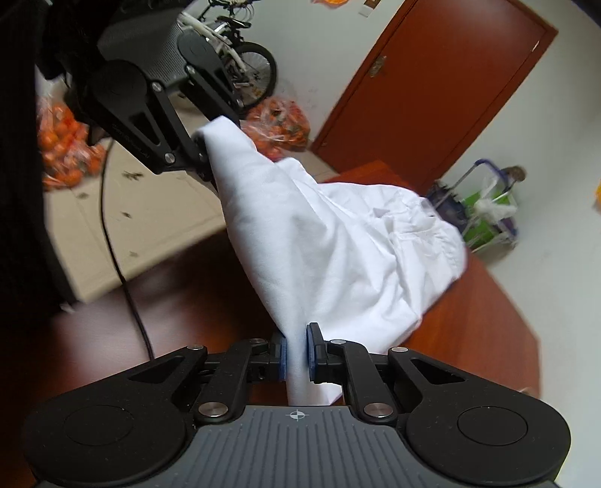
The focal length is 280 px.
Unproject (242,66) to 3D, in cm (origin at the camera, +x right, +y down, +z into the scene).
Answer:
(-42.3, -146.6, 170.3)

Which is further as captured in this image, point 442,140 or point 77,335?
point 442,140

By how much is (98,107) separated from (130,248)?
3.716 feet

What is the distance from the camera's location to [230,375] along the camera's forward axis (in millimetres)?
72

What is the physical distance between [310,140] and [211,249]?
7.216ft

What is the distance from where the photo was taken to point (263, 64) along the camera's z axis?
1.914 meters

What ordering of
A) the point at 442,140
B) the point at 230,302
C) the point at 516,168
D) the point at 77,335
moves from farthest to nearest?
the point at 442,140 → the point at 516,168 → the point at 230,302 → the point at 77,335

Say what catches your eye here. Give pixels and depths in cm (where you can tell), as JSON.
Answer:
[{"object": "brown door", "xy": [431, 82], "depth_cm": 144.2}, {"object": "bicycle", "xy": [240, 63], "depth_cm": 166.6}, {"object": "shirt", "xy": [338, 244]}]

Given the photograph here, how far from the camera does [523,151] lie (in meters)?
1.256

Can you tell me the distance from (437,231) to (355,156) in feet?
5.967

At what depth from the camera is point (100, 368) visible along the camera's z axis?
0.161m

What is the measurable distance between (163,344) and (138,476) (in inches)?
7.38

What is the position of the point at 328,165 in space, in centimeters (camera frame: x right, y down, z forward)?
(24.2, -79.8, 222.6)

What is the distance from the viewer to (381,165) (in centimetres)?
62.8

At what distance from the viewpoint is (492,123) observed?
132.3 centimetres

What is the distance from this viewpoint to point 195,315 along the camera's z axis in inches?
8.91

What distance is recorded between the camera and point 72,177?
1.021 m

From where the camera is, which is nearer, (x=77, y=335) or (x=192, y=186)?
(x=77, y=335)
